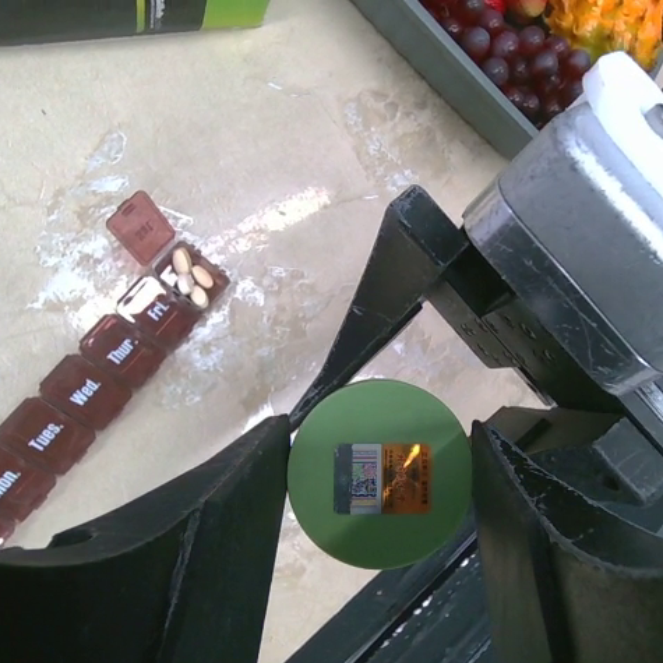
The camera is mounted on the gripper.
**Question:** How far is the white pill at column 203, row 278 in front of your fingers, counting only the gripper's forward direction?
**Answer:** 0.163 meters more.

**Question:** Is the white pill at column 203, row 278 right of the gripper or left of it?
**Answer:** Left for the white pill at column 203, row 278.

